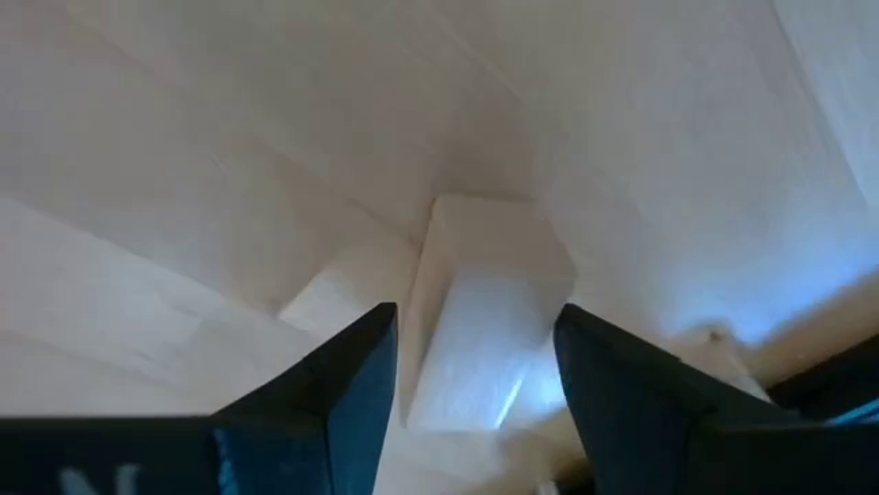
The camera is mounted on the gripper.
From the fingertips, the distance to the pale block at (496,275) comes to 18 mm.
